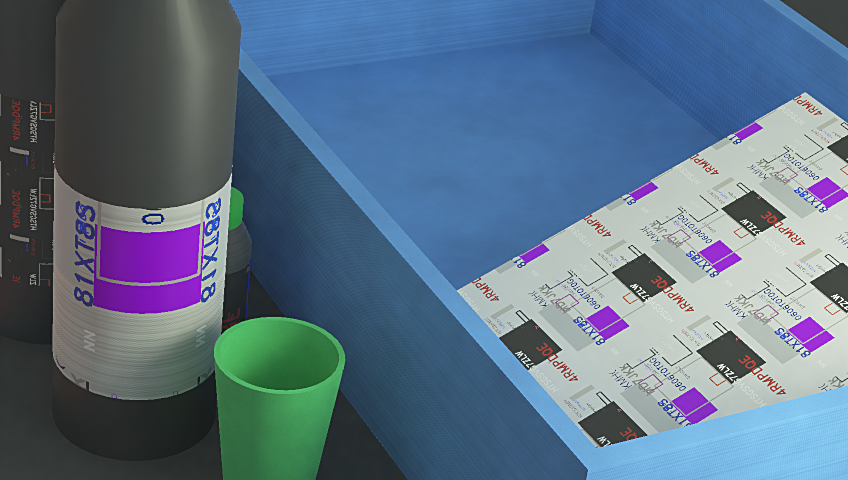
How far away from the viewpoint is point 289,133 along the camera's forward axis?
1.068 metres

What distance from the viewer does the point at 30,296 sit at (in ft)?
3.446

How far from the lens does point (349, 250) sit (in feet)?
3.349

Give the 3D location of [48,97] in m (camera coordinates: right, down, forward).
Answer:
(-0.196, -0.074, 0.985)

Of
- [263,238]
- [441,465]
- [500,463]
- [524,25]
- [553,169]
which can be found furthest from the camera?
[524,25]

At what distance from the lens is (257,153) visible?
111.5 centimetres

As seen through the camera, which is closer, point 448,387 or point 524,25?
point 448,387

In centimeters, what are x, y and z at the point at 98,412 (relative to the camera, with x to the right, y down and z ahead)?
(-16.8, 8.9, 97.6)

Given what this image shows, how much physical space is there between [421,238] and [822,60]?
29.3 centimetres

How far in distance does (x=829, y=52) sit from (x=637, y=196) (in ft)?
0.707

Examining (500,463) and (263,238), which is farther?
(263,238)

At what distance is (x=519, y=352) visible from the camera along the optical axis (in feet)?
3.402

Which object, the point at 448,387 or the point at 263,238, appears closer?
the point at 448,387

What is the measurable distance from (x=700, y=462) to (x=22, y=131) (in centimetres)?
39.6

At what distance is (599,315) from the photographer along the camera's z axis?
1.047 meters

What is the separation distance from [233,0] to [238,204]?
0.319 metres

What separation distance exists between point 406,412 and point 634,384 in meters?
0.123

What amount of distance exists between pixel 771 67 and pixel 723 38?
0.056m

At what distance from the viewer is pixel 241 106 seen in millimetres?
1126

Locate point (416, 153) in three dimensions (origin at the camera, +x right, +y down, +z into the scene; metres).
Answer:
(-0.005, -0.059, 1.297)

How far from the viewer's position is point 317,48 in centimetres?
137.8

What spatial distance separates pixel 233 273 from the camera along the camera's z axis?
1052 mm

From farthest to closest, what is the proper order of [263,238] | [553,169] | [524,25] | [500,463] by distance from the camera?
[524,25] > [553,169] > [263,238] > [500,463]
